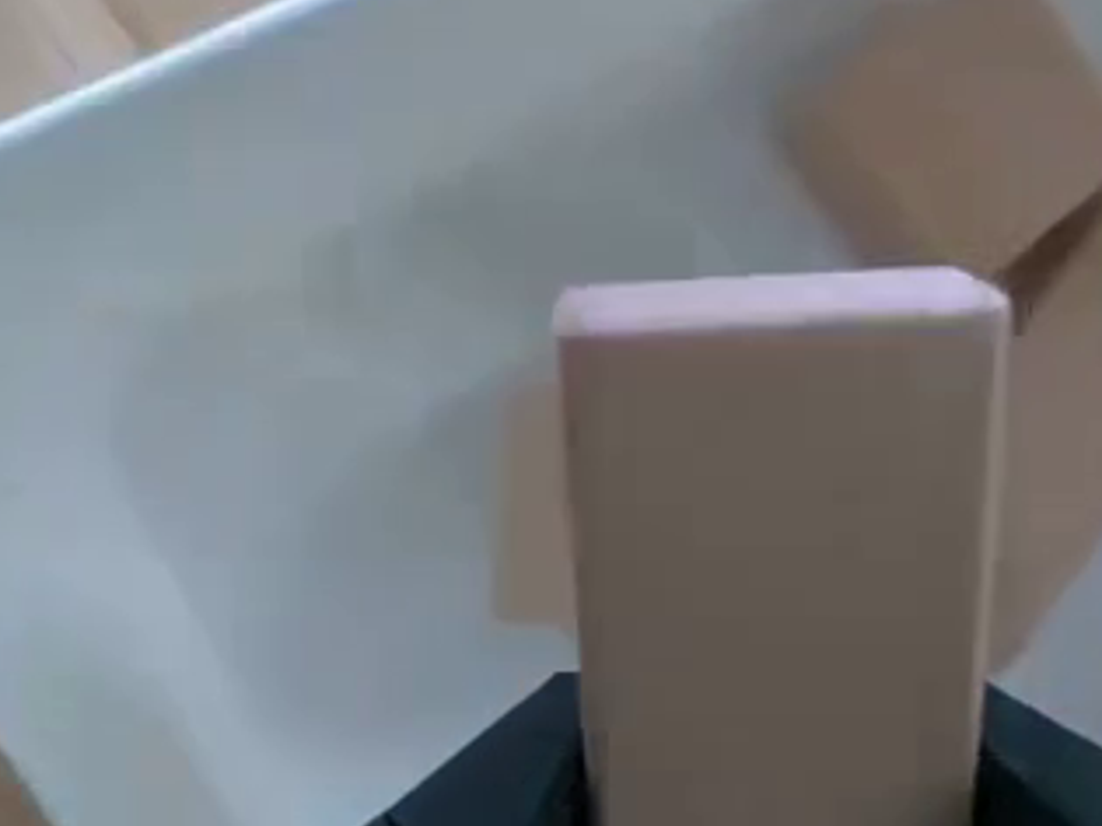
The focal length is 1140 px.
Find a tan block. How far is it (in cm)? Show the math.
Location: (781, 397)
Opposite edges: (583, 670), (982, 649)
Span in the image = sqrt((982 - 583)**2 + (670 - 649)**2) = 400 px
Physical span ~ 2.8 cm
Distance from the camera = focal length * physical span / span in the image = 1140 * 2.8 / 400 = 8.0 cm
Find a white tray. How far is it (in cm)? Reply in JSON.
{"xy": [33, 460], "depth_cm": 16.7}
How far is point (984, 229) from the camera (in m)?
0.160
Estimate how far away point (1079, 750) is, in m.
0.086
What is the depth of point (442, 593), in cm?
17.7
